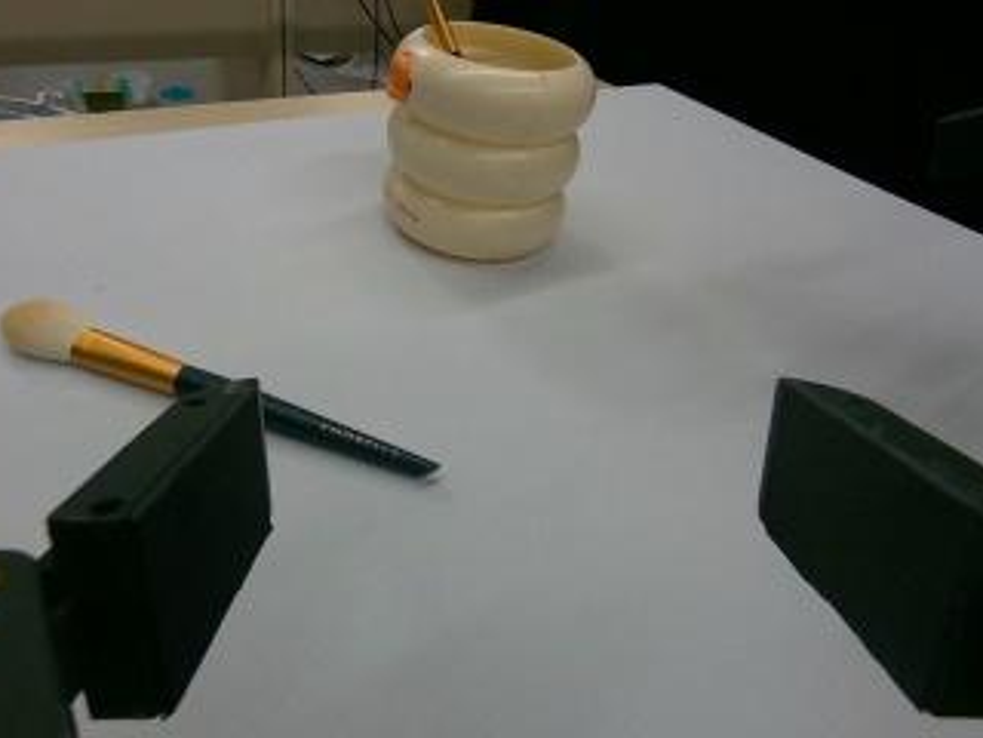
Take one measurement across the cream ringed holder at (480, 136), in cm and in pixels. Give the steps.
Real size ≈ 9.7 cm
Edge pixels: (392, 114), (575, 166)
Apparent size = sqrt((575 - 392)^2 + (166 - 114)^2) = 190 px
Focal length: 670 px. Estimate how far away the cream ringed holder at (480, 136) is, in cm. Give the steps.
Depth = focal length * real size / apparent size = 670 * 9.7 / 190 = 34.2 cm
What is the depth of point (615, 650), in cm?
20.3
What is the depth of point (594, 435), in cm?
27.3
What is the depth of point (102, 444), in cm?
23.2
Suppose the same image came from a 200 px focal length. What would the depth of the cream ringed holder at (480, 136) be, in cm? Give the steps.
Depth = focal length * real size / apparent size = 200 * 9.7 / 190 = 10.2 cm
